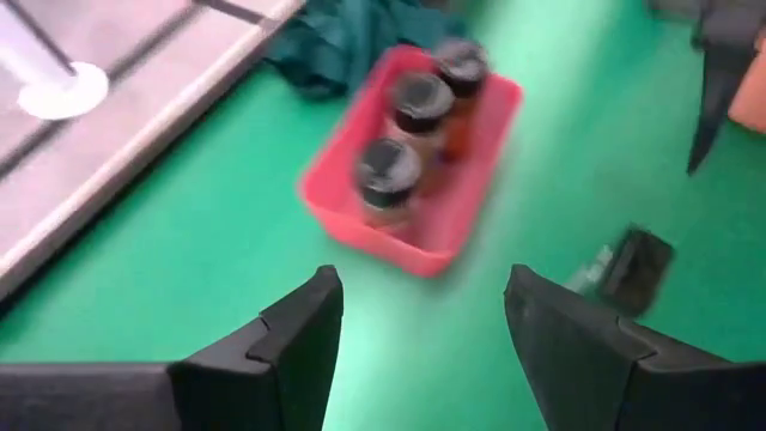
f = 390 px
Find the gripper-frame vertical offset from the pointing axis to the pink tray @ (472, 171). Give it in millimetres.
Shift 29 mm down.

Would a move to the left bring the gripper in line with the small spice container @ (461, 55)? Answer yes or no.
no

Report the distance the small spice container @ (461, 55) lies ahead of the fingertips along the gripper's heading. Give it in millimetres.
Approx. 225 mm.

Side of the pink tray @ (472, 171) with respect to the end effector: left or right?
Right, judging by the image.

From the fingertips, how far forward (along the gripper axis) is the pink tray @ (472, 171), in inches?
Roughly 10.6 in ahead of the tips.

